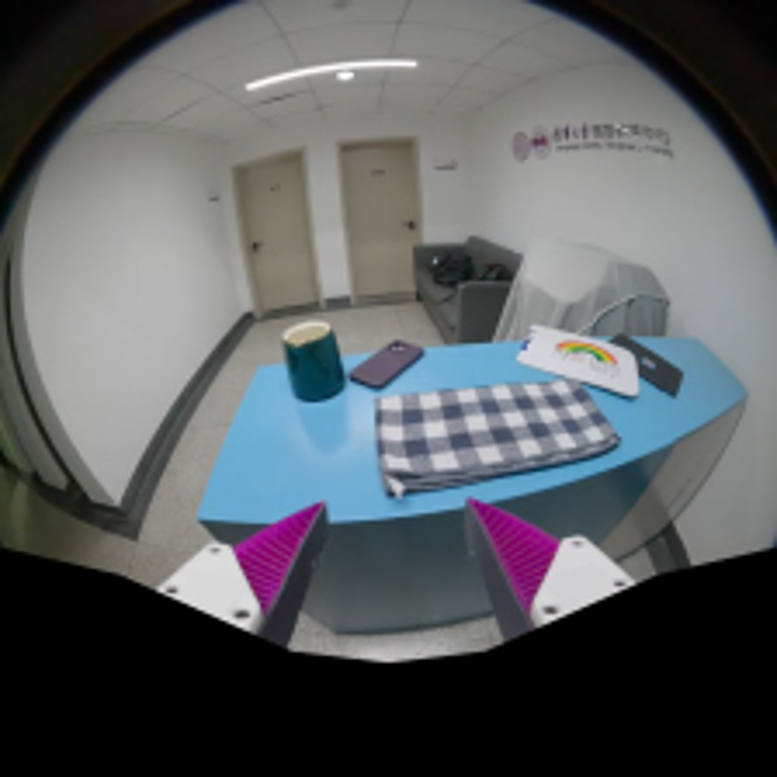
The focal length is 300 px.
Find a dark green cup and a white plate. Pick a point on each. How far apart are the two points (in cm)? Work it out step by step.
Dark green cup: at (310, 359), depth ≈ 49.2 cm
White plate: at (598, 355), depth ≈ 58.3 cm
Gap across the image ≈ 62.0 cm
Depth gap = 58.3 - 49.2 = 9.1 cm
Total distance = √(gap across the image² + depth gap²) = √(62.0² + 9.1²) = 62.7 cm
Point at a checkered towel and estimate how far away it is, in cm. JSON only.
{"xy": [494, 428], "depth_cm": 43.0}
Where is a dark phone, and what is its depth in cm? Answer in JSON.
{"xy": [386, 362], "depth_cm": 61.0}
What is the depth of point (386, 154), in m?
2.875
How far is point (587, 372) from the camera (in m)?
0.534
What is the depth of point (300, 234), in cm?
334.3
